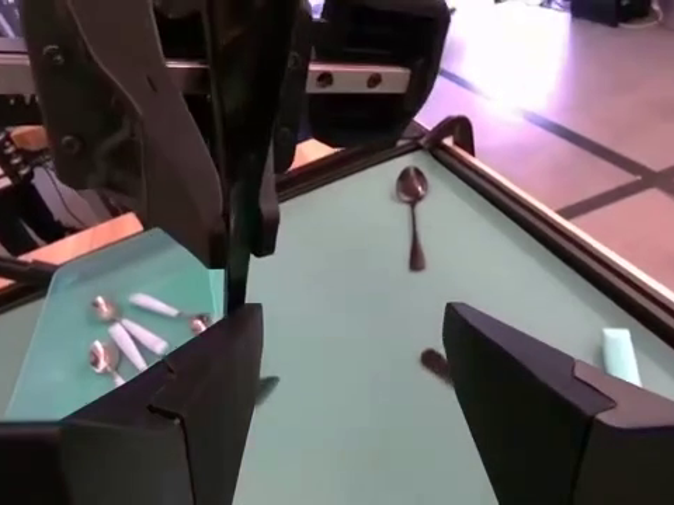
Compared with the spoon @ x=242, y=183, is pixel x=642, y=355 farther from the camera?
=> Yep.
